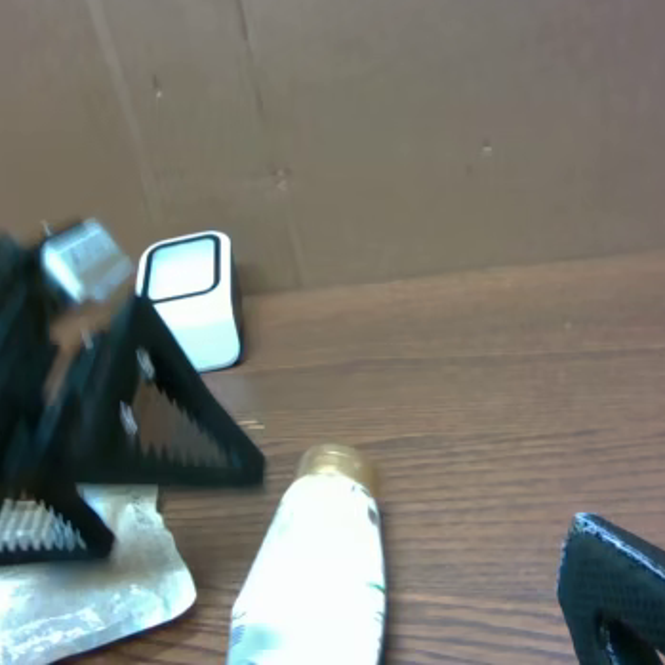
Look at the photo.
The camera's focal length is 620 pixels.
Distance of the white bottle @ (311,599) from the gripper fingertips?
Approximately 17.0 cm.

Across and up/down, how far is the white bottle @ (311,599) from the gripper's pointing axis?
Right by 2.1 cm and down by 13.2 cm.

